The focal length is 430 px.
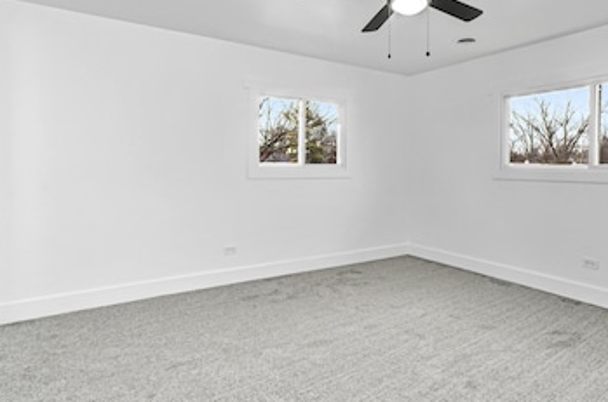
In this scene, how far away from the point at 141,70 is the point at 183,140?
70cm

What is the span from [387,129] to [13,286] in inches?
160

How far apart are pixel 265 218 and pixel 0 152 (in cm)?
227

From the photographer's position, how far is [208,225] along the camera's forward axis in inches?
171

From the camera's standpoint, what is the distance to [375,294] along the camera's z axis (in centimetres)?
398

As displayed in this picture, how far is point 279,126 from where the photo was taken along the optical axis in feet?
15.6

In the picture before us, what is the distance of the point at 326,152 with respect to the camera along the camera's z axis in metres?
5.09

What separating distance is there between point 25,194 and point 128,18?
163 centimetres

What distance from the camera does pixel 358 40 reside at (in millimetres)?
4014

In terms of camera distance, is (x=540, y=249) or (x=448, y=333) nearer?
(x=448, y=333)

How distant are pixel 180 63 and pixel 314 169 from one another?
178cm

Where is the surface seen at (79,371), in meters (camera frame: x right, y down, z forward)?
(-1.27, 0.97, 2.72)

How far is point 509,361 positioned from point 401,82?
3.82 metres

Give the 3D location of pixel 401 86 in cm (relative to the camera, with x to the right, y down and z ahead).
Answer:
(131, -153, 544)

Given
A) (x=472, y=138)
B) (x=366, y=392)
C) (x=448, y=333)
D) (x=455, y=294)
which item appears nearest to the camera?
(x=366, y=392)

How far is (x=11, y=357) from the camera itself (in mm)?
2938

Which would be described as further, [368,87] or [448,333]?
[368,87]

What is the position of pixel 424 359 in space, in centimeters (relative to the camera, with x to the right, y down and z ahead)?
(77, 97, 267)

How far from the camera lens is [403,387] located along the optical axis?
93.0 inches

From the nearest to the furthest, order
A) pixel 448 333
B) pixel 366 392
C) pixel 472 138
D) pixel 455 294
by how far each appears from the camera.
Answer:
pixel 366 392, pixel 448 333, pixel 455 294, pixel 472 138

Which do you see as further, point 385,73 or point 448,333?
point 385,73

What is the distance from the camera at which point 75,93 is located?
3.69m

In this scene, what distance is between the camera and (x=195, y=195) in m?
4.25
